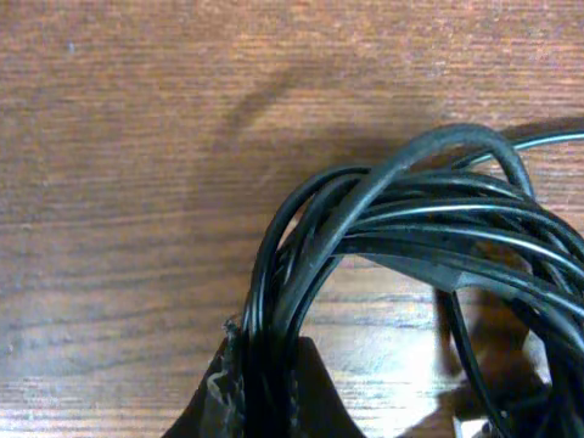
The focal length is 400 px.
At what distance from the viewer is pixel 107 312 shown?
0.321ft

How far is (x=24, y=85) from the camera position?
0.310ft

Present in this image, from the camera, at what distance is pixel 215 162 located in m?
0.100

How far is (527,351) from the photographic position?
0.352 feet

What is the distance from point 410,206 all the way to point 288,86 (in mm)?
43

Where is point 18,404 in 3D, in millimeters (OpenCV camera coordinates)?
(-69, 47, 96)

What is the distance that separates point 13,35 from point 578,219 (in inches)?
6.08

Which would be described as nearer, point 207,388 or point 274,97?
point 207,388

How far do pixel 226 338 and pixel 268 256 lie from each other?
21mm

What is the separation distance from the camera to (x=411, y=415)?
0.349ft

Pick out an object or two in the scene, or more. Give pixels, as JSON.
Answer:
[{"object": "cables", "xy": [436, 225]}]

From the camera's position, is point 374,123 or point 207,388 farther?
point 374,123

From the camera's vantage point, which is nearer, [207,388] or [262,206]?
[207,388]

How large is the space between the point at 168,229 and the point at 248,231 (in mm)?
20

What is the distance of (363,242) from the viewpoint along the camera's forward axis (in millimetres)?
90

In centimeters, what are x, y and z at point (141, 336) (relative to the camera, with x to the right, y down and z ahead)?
(-3.8, 3.0, 9.9)

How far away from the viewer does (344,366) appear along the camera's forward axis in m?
0.104

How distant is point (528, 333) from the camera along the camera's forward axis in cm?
10.7
